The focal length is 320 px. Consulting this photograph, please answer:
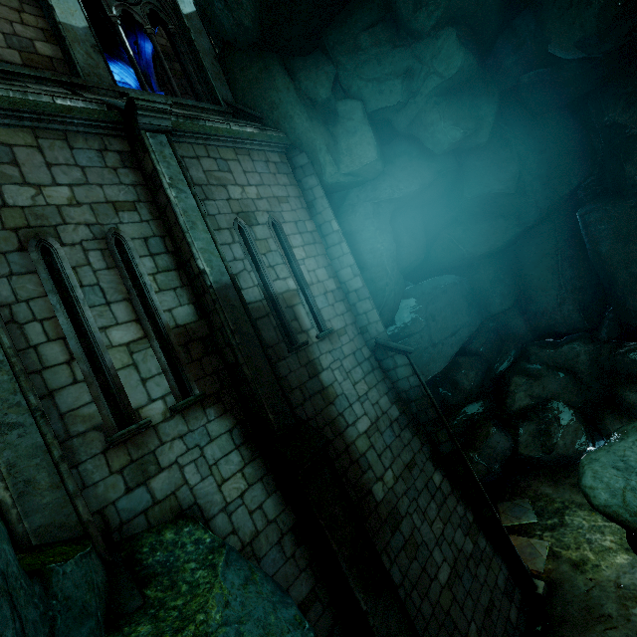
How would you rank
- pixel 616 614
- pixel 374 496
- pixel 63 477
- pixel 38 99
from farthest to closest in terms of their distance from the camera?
pixel 616 614, pixel 374 496, pixel 38 99, pixel 63 477

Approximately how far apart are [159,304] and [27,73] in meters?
4.79

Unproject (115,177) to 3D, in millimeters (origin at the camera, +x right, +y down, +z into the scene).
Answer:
(-3515, -2444, 5527)

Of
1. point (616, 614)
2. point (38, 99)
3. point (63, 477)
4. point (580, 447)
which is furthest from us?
point (580, 447)

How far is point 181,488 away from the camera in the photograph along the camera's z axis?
188 inches

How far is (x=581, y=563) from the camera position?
8656 millimetres

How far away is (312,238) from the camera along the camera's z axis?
833 cm

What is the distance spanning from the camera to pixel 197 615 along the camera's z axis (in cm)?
319

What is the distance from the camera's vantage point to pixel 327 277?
8289 mm

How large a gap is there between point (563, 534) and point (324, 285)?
34.5 ft

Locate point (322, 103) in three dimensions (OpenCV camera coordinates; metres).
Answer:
(0.11, -5.51, 8.14)

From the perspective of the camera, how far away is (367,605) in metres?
5.07

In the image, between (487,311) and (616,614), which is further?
(487,311)

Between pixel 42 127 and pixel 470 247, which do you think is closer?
pixel 42 127

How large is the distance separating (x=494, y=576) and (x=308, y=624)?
697cm

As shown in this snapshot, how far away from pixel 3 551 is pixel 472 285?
15.2 metres

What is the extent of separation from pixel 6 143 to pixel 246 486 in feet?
20.8

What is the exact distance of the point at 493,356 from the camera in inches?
566

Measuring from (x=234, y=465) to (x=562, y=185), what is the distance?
45.1ft

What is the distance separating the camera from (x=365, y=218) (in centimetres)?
950

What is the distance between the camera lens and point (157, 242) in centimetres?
566

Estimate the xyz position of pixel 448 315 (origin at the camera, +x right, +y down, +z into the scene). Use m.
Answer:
(5.23, -0.14, 12.82)
